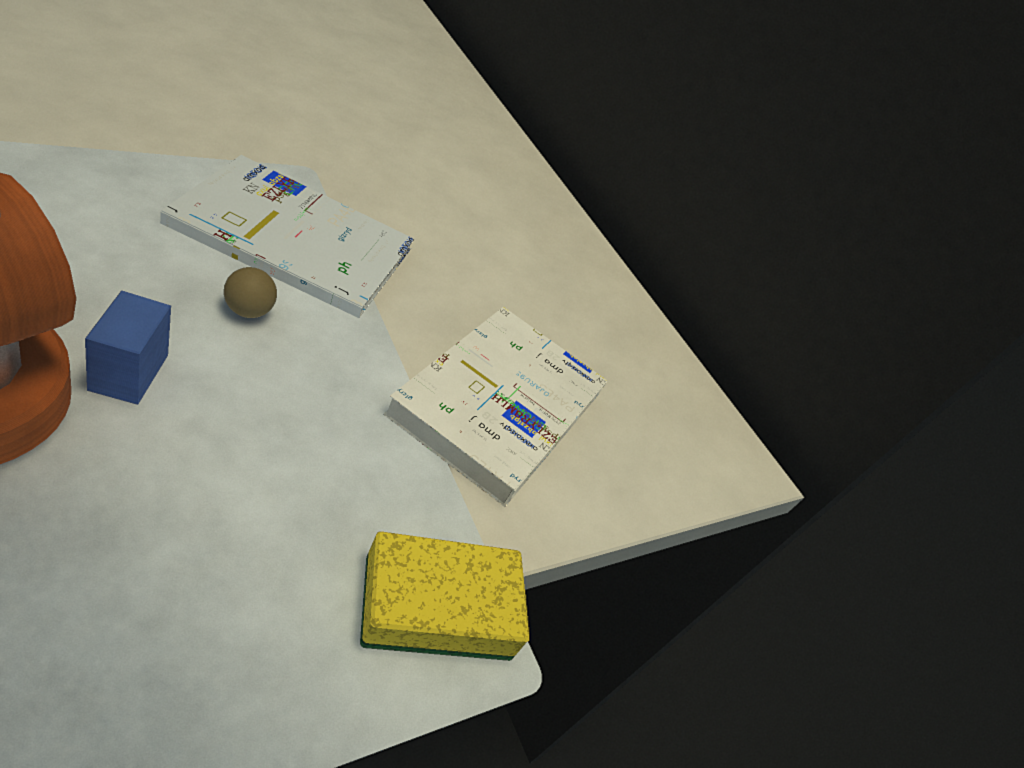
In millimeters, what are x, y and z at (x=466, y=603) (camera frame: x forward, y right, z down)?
(443, -28, 134)

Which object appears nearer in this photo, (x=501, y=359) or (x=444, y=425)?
(x=444, y=425)

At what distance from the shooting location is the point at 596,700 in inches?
40.92

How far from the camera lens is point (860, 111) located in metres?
0.640

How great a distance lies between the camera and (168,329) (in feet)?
1.655

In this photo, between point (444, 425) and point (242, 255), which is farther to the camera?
point (242, 255)

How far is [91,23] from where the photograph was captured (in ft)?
2.602

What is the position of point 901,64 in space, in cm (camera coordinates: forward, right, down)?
(60.7, 32.6, -26.7)

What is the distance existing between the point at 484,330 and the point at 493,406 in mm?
90

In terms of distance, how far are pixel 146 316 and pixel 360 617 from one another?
0.241 m

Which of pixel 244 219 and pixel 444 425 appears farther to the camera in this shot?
pixel 244 219

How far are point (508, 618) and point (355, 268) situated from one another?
34.9 cm

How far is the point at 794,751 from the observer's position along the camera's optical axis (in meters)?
1.409

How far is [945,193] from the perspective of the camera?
58.7 centimetres

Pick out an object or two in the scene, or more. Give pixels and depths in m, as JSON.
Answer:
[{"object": "sponge", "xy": [443, 598], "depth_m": 0.440}, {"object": "block", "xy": [127, 347], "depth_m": 0.455}]

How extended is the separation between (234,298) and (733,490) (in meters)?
0.452

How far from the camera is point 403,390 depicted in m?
0.556

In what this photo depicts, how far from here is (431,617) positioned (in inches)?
16.86
